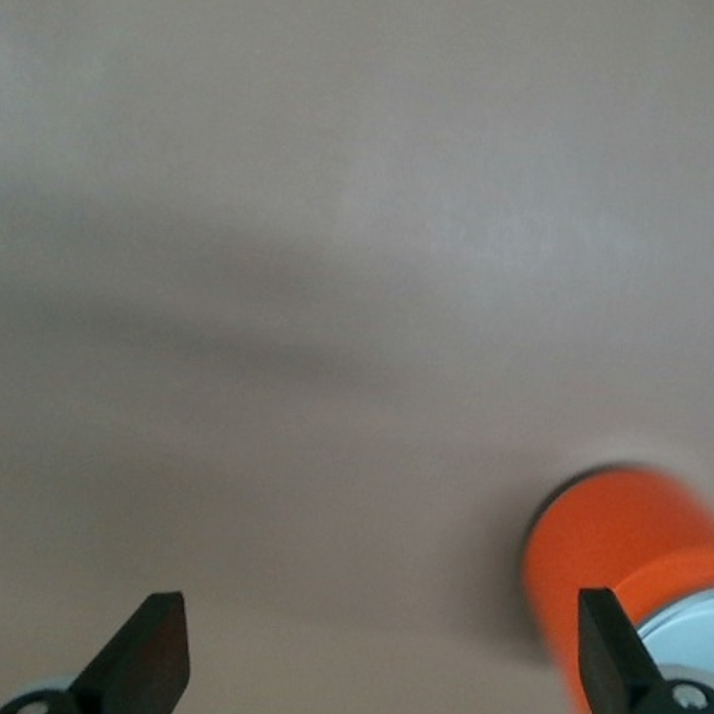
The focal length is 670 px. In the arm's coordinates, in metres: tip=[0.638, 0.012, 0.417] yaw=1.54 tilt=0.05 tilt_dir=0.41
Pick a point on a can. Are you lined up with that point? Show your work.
Can: pixel (646, 570)
Spot straight below the gripper: (399, 348)
Gap right in the picture ≈ 0.162 m
Gap up in the picture ≈ -0.128 m
Picture right, in the arm's axes = (cos(yaw), sin(yaw)) = (cos(1.54), sin(1.54)) = (0.031, 1.000)
Picture up, in the arm's axes = (-sin(yaw), cos(yaw)) = (-1.000, 0.031)
Move = gap right × picture right + gap up × picture up = 0.162 × (0.031, 1.000) + (-0.128) × (-1.000, 0.031) = (0.133, 0.158) m
New position = tip + move = (0.638, 0.012) + (0.133, 0.158) = (0.771, 0.170) m
Distance to move = √(0.133² + 0.158²) = 0.207 m
Lined up (within 0.02 m)? 0.207 ≥ 0.02, so no
